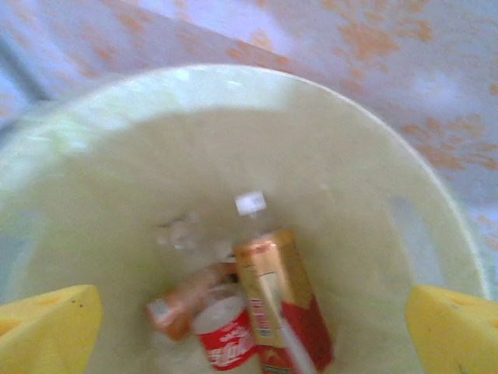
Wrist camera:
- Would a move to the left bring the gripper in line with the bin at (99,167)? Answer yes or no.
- Yes
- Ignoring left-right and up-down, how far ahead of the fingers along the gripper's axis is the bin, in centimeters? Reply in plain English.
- The bin: 13.5 centimeters.
